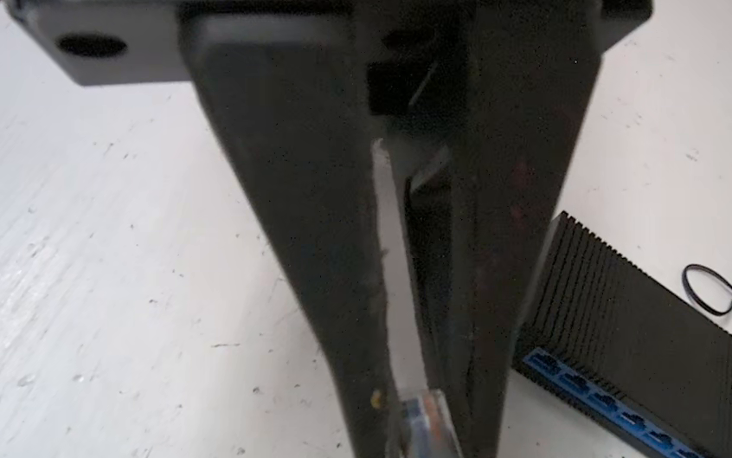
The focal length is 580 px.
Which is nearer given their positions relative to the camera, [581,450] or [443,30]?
[443,30]

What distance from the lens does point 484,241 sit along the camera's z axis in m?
0.09

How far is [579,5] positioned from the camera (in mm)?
83

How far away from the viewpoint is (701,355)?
9.17 inches

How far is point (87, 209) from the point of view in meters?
0.22

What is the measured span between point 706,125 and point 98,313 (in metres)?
0.39

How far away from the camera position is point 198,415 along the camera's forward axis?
18.7cm

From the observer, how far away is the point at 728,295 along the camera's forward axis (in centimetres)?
30.4

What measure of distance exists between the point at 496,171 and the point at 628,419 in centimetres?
18.1

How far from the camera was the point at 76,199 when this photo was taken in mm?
217

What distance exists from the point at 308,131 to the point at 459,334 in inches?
1.54

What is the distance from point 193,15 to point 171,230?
0.15 m

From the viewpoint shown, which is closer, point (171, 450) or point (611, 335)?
point (171, 450)

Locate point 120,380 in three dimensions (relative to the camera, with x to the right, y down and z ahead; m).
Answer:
(-0.072, 0.044, 0.187)

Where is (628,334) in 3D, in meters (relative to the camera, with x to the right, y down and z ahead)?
(0.111, 0.041, 0.226)

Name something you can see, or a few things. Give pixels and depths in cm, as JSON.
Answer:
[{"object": "switch", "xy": [651, 349], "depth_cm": 22.5}]

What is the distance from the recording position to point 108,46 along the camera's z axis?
88mm

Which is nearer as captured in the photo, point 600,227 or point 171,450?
point 171,450
